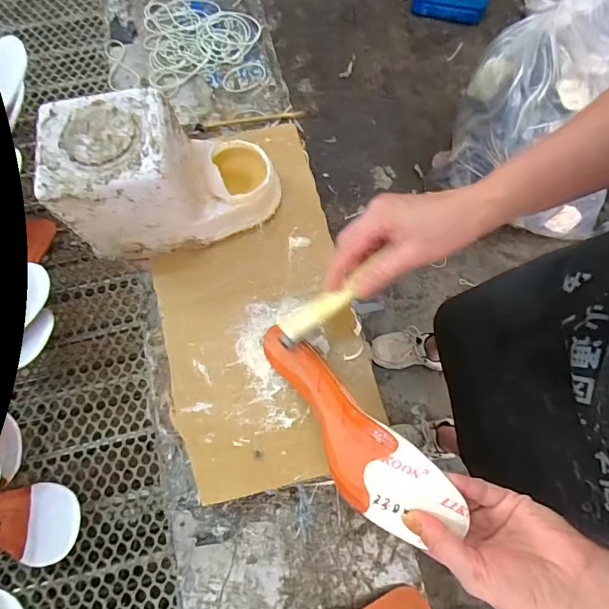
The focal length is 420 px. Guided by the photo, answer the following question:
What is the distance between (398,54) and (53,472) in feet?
5.403

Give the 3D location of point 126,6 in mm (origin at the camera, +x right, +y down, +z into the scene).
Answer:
(-262, -439, 621)

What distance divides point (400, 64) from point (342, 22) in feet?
0.819

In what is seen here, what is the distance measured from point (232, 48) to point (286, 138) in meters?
0.223

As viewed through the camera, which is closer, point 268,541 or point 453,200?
point 453,200

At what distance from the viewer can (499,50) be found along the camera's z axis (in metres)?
1.120

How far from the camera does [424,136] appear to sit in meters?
1.520

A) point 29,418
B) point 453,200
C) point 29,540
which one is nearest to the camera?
point 453,200

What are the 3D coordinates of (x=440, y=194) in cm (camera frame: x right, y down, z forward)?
(11.2, -9.1, 34.8)

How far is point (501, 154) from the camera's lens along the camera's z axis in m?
1.136

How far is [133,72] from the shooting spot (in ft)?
1.939

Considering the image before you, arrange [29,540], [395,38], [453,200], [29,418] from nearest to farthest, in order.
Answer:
[453,200], [29,540], [29,418], [395,38]

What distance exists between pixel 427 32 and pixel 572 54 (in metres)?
0.651

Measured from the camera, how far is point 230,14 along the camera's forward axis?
0.628 meters

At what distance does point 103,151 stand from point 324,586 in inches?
18.04

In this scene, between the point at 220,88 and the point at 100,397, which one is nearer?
the point at 100,397

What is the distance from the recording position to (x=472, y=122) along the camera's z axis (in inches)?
46.49

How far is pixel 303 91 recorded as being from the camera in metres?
1.473

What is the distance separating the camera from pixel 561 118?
1076 mm

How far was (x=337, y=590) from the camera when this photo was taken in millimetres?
422

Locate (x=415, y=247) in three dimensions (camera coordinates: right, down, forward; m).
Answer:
(0.089, -0.046, 0.339)

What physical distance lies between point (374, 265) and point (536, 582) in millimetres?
239

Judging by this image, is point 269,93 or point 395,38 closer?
point 269,93
